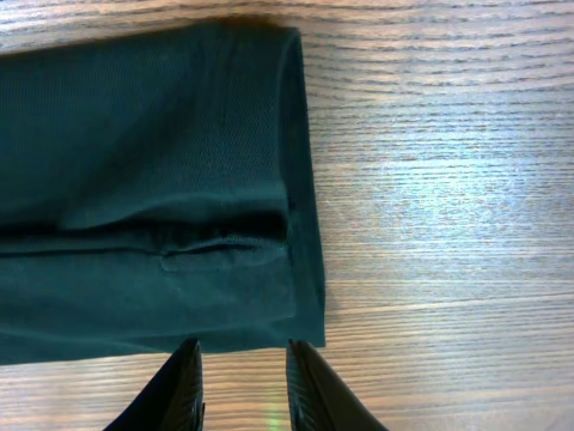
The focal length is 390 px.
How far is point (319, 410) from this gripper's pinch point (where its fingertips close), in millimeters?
36

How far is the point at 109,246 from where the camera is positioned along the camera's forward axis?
0.157 metres

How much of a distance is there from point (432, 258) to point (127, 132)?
15.3cm

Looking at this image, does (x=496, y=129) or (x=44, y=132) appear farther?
(x=496, y=129)

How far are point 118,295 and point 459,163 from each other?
0.159 metres

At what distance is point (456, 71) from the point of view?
139mm

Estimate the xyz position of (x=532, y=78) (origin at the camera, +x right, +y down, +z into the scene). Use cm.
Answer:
(8.7, -4.9, 14.5)

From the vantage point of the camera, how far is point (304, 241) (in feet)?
0.582

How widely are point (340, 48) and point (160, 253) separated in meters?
0.104

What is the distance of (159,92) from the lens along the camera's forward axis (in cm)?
12.5

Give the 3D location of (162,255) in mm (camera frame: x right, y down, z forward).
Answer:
(-53, 17, 159)

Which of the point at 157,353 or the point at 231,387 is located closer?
the point at 157,353

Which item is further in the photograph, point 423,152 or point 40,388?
point 40,388

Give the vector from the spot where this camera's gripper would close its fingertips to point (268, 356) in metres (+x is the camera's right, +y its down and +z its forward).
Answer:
(-0.003, 0.053, 0.148)

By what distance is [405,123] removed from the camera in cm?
15.0

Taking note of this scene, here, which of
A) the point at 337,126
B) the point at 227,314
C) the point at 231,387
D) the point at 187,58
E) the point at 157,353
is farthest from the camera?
the point at 231,387

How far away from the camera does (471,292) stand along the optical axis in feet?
0.720

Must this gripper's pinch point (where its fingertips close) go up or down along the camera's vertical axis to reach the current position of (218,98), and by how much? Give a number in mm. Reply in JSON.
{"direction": "up", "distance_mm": 72}

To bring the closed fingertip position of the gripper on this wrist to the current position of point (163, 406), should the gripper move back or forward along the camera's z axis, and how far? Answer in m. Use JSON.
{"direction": "back", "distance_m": 0.035}

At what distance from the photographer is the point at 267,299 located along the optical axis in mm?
185

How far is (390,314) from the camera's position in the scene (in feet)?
0.740

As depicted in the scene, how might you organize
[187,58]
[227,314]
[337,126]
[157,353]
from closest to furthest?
1. [187,58]
2. [337,126]
3. [227,314]
4. [157,353]

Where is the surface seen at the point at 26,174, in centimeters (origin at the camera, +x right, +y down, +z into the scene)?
(-9.7, -1.5, 13.7)

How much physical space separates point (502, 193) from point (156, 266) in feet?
0.506

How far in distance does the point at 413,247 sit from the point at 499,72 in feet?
0.276

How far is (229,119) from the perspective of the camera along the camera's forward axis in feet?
0.413
